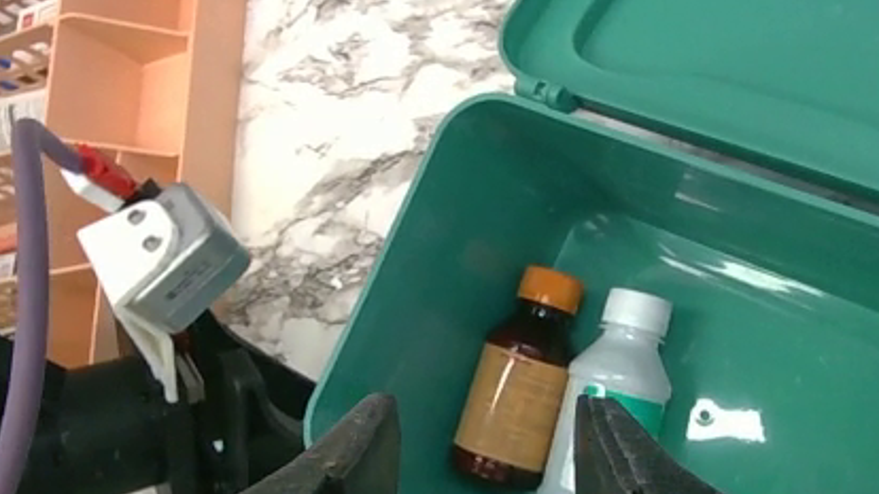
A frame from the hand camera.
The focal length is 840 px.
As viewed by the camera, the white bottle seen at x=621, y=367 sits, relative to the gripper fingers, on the right.
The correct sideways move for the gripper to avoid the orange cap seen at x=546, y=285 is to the left.
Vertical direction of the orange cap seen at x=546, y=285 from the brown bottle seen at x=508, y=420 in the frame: up
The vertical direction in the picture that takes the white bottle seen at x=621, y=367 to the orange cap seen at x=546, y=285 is up.
